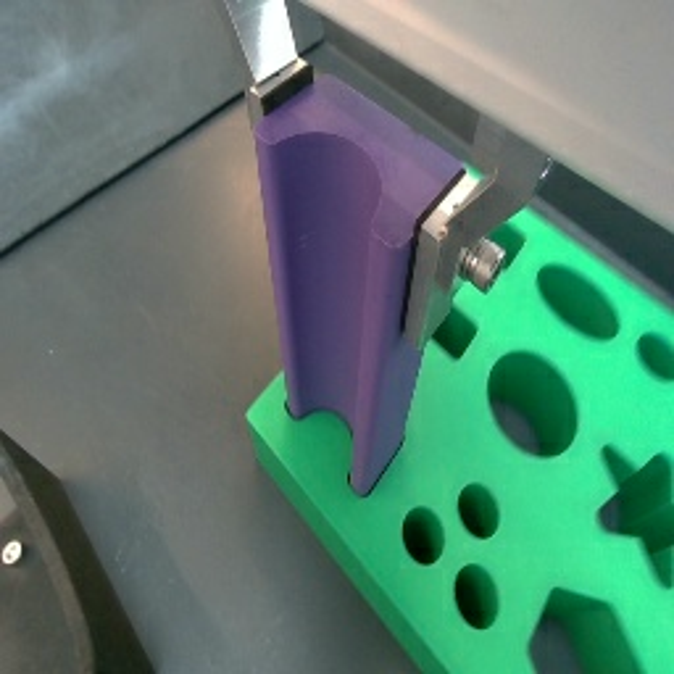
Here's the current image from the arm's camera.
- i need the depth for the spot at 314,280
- Approx. 16.0 cm.
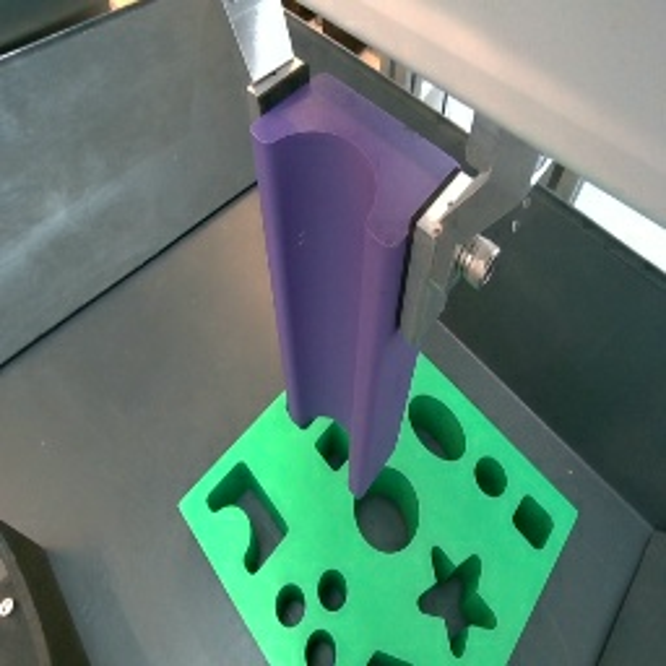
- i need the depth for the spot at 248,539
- Approx. 31.0 cm.
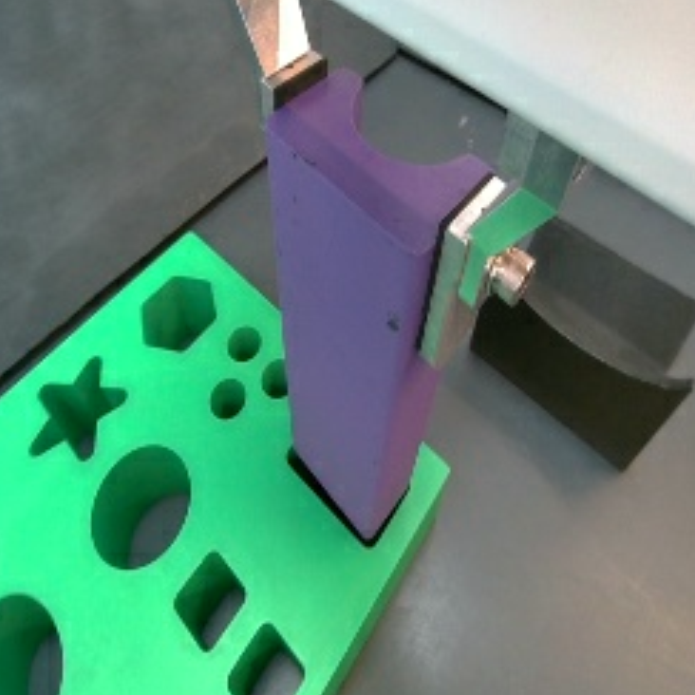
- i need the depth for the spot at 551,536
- Approx. 27.6 cm.
